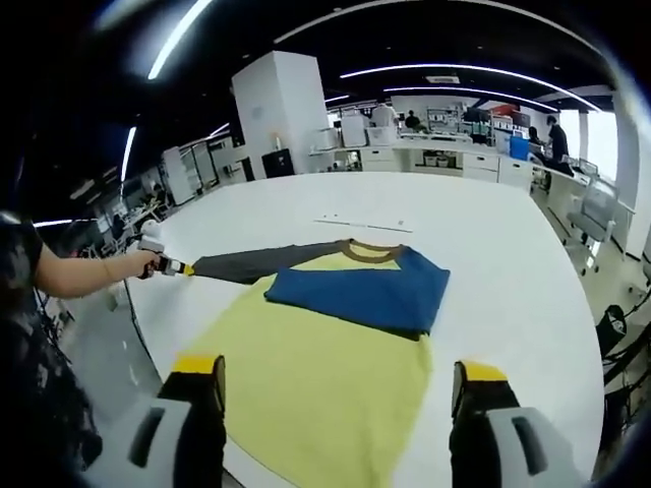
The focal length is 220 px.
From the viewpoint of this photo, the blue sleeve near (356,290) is 0.357 m away.
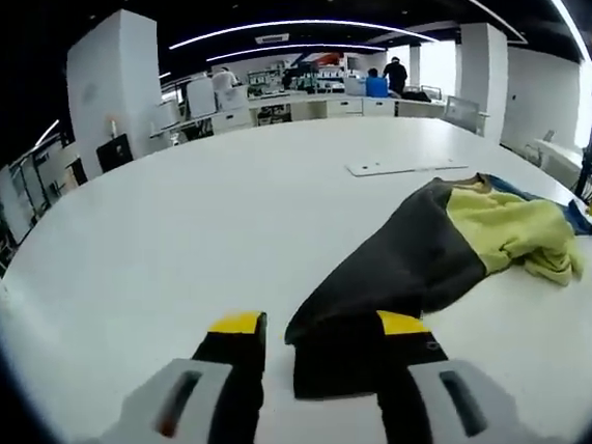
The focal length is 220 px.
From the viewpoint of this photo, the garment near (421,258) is 0.185 m away.
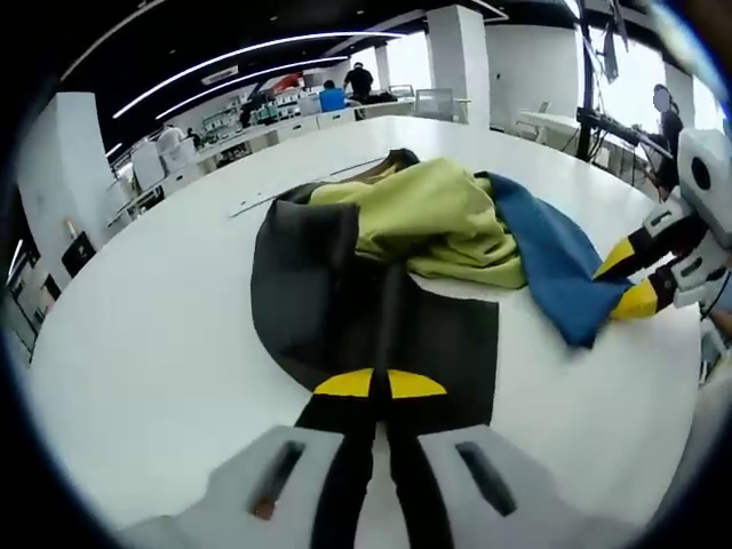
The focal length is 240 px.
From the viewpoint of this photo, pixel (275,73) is 4.356 m away.
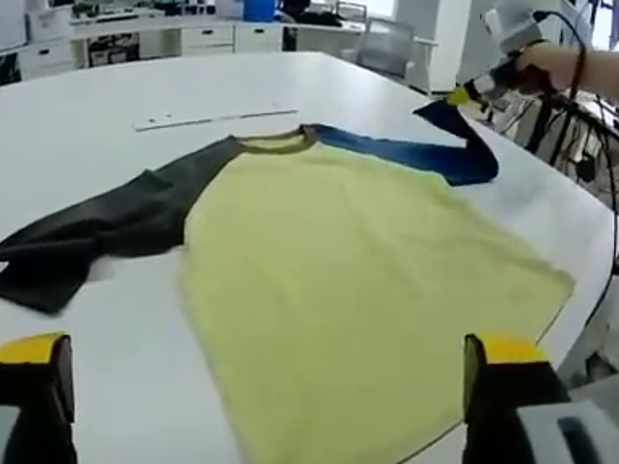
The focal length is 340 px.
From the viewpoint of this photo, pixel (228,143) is 0.448 m away.
